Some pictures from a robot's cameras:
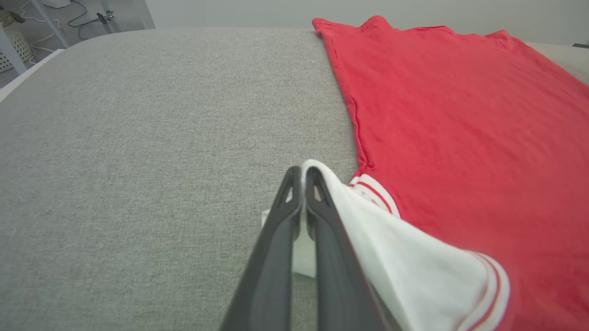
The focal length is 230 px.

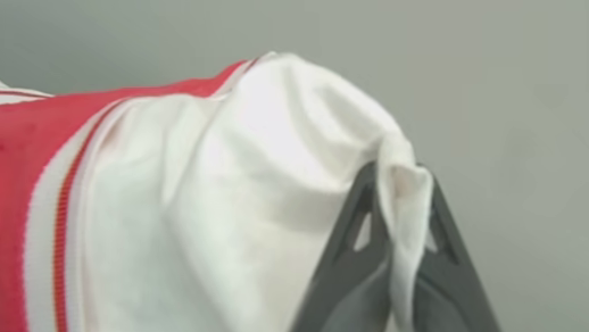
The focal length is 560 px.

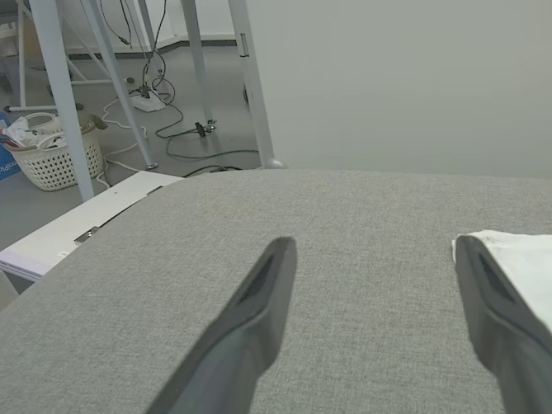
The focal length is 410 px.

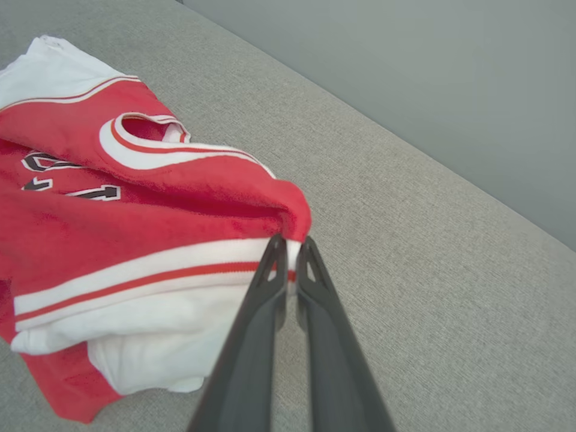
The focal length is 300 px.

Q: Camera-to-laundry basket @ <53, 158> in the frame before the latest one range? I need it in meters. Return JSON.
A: {"answer_m": 1.308}
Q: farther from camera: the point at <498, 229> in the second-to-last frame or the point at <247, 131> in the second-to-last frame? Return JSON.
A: {"answer": "point at <247, 131> in the second-to-last frame"}
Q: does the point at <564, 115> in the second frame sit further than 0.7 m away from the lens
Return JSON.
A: {"answer": false}
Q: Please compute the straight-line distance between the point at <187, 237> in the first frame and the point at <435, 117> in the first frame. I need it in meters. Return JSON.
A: {"answer_m": 0.227}
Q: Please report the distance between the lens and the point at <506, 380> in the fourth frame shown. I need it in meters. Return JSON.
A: {"answer_m": 0.212}
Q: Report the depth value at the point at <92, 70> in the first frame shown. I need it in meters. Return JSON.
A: {"answer_m": 0.248}
